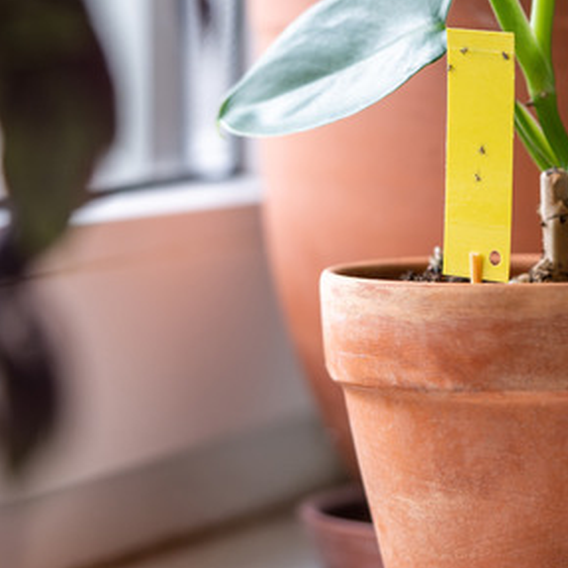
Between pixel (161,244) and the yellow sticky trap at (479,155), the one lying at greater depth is pixel (161,244).
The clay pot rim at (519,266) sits 707 mm from the camera.
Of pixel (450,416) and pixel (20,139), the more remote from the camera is pixel (450,416).
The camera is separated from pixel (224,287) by 892 mm.
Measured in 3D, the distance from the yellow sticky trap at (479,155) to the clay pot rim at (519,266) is 71 mm.
